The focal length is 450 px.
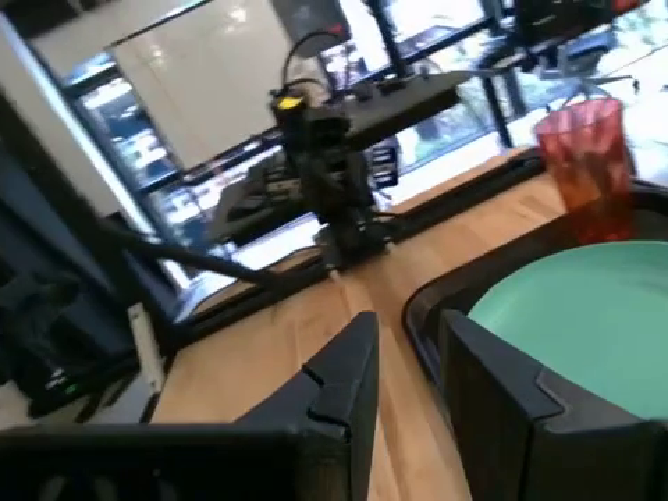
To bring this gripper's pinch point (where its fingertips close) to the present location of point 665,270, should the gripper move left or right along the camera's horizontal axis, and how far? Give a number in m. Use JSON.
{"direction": "right", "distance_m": 0.300}

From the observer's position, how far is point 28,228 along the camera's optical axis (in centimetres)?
271.9

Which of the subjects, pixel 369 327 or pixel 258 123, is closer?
pixel 369 327

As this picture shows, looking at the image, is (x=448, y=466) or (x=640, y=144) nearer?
(x=448, y=466)

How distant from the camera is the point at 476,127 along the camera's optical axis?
3.29 m

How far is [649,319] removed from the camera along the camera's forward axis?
1.282ft

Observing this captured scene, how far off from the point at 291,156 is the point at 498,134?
2.47 meters

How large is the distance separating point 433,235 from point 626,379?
426 millimetres

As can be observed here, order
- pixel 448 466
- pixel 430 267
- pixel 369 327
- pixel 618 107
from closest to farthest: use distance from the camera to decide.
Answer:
pixel 369 327 → pixel 448 466 → pixel 618 107 → pixel 430 267

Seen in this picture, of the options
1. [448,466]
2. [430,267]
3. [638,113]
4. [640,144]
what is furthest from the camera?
[638,113]

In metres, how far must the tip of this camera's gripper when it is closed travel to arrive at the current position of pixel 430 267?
0.57

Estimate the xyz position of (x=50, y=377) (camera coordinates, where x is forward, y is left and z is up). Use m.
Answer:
(0.824, 0.494, -0.223)

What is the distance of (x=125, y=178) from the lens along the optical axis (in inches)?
137.52

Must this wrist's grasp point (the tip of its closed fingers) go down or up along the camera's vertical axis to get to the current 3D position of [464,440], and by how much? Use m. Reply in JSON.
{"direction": "down", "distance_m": 0.018}

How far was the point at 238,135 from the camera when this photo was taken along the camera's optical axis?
3.25 metres

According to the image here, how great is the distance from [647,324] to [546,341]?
0.295 feet

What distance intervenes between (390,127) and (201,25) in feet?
7.86

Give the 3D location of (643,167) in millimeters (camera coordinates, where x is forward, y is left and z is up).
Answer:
(2382, -1737, 466)

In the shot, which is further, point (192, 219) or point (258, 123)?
point (192, 219)

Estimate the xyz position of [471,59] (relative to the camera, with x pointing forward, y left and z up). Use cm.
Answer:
(306.8, -95.7, 133.4)

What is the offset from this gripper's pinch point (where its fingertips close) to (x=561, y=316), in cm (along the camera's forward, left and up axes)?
(34.1, -21.7, -4.9)

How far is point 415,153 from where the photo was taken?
3417mm

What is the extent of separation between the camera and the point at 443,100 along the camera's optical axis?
1.12 m

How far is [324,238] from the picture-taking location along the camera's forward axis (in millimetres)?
840

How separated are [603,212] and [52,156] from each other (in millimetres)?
743

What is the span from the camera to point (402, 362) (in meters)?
0.51

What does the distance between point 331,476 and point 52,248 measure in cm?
321.6
